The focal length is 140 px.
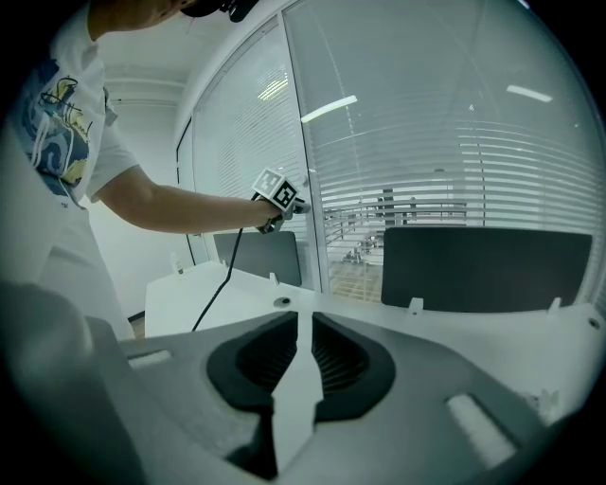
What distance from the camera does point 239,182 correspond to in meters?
0.714

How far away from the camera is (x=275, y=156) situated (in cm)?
53.3

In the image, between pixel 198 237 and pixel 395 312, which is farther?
pixel 198 237

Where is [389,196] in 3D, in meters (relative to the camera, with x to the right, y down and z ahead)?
(0.243, -0.127, 0.354)

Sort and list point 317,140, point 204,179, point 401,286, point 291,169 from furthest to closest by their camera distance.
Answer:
point 204,179 → point 291,169 → point 317,140 → point 401,286

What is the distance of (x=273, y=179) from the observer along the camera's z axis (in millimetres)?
302

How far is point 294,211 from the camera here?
0.417 meters

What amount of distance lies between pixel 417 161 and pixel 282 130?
48.7 centimetres

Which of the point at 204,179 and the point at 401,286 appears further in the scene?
the point at 204,179

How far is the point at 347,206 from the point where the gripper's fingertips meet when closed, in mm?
389

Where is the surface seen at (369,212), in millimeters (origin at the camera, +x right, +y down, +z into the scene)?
(198, -86, 394)

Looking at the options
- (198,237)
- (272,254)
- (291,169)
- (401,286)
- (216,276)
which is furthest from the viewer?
(198,237)

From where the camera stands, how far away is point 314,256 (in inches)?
20.57

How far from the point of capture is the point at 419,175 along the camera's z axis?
0.961 ft

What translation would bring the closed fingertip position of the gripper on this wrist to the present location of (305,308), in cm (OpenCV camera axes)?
(1.5, 17.8, 35.9)

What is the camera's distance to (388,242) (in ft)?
1.128

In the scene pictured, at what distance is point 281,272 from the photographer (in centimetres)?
62.4

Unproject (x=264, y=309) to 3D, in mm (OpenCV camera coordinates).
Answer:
(-140, 248, 483)

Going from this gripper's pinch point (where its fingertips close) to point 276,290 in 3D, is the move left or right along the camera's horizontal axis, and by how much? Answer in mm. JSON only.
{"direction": "left", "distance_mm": 108}

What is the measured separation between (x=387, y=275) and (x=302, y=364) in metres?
0.319

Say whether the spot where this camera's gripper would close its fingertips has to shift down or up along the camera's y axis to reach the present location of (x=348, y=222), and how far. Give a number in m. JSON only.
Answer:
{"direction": "up", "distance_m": 0.115}

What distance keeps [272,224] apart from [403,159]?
405mm

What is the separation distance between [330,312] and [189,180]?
184.5cm

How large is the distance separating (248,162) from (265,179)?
1.491 feet

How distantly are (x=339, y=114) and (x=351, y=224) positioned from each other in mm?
364

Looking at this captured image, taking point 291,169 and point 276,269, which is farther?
point 276,269

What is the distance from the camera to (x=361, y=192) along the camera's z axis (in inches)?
15.56
